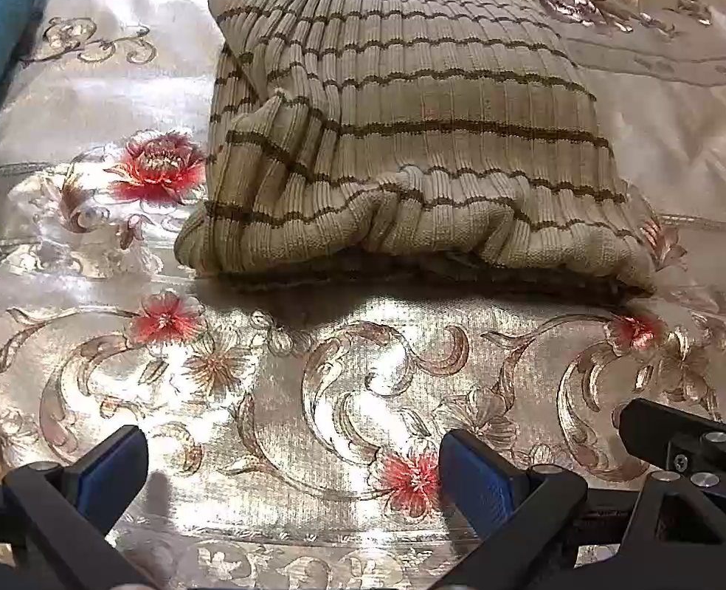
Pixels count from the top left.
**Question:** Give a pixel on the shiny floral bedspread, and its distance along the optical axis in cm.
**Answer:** (290, 386), 18.1 cm

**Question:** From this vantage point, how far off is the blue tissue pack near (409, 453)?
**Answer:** There isn't a blue tissue pack in this view.

